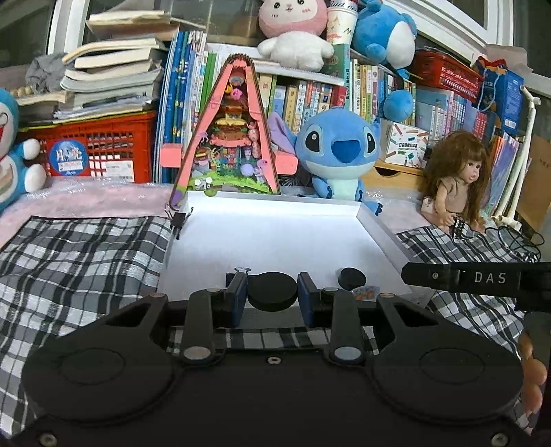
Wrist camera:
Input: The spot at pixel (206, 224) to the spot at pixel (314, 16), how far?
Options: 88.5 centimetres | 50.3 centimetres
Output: 50.3 centimetres
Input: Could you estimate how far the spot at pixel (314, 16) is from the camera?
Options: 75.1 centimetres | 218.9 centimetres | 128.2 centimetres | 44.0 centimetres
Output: 44.0 centimetres
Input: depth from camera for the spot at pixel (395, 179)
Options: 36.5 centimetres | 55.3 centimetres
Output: 55.3 centimetres
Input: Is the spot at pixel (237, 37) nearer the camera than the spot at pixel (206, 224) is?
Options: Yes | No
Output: No
